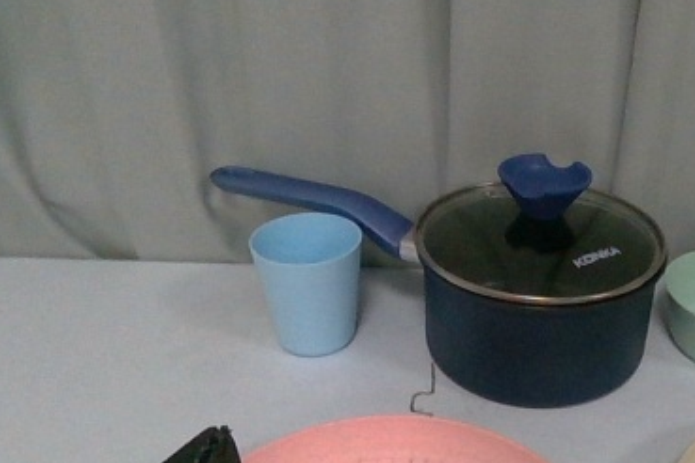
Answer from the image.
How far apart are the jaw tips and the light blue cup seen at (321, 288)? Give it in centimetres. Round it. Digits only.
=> 42
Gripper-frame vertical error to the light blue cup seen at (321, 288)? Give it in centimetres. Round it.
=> 19 down
